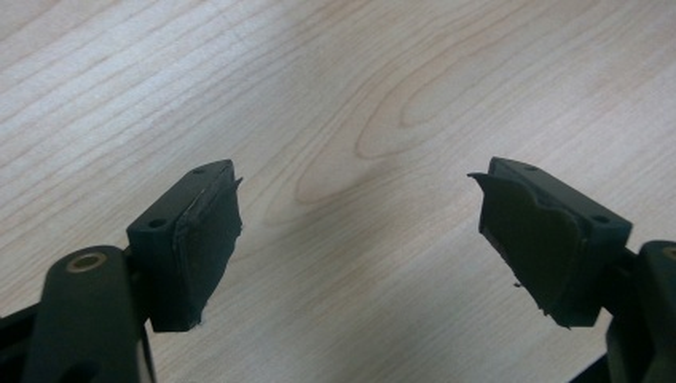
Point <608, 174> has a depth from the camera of 5.8 in.
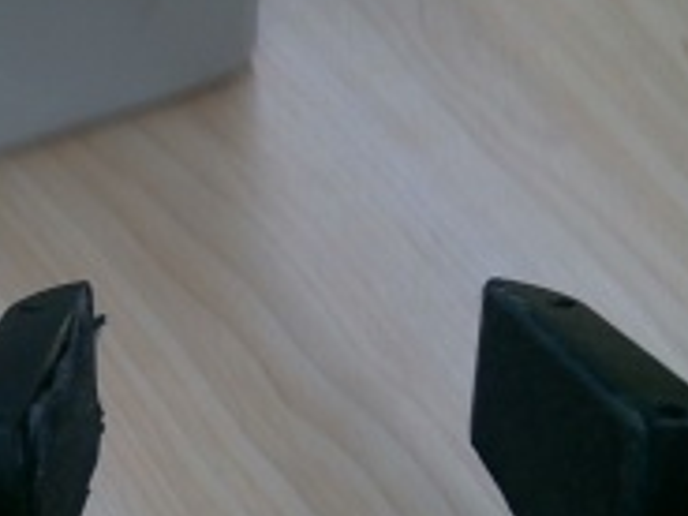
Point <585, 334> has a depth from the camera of 3.4 in.
